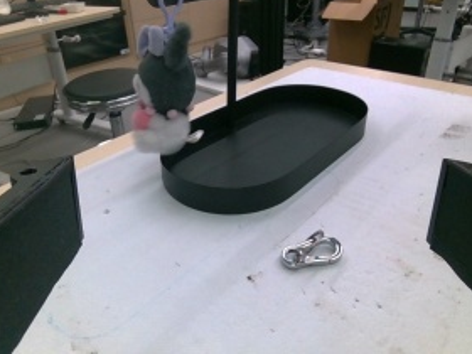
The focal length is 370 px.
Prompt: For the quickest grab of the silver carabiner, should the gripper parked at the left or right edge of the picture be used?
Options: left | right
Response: right

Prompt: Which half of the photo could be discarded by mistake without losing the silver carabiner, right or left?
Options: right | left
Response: left

